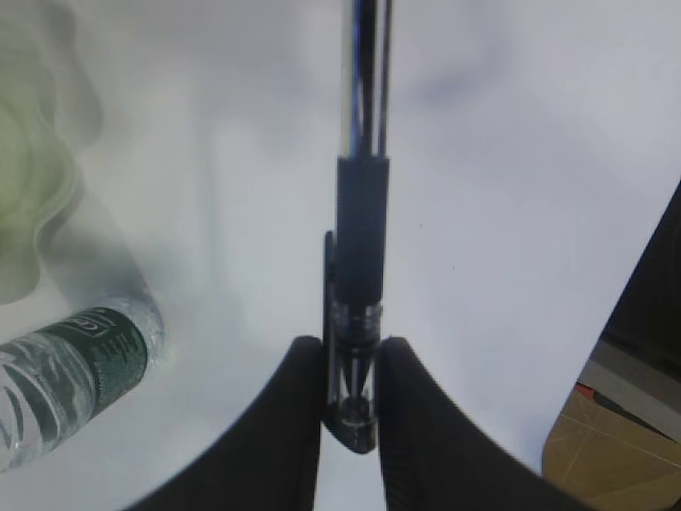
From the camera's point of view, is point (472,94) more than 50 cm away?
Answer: No
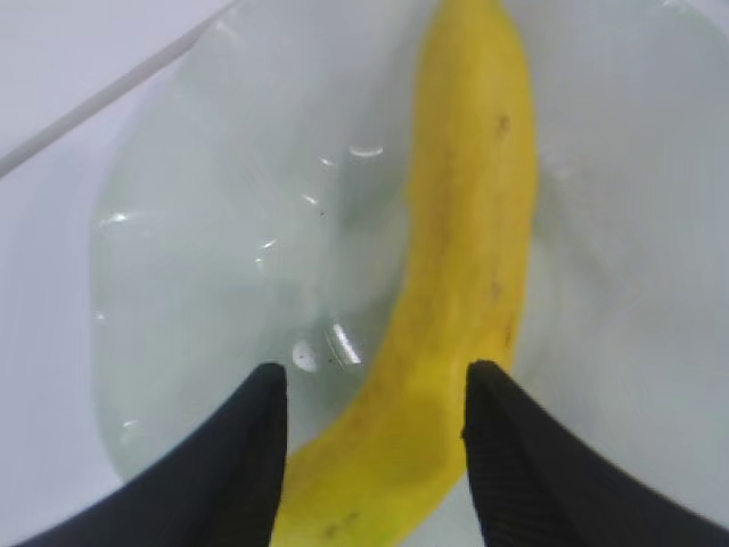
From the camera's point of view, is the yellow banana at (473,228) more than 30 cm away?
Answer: No
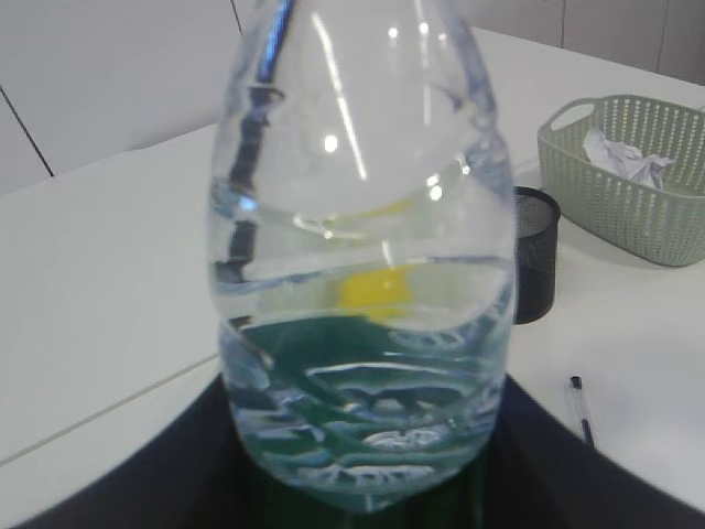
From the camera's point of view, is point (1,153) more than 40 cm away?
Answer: Yes
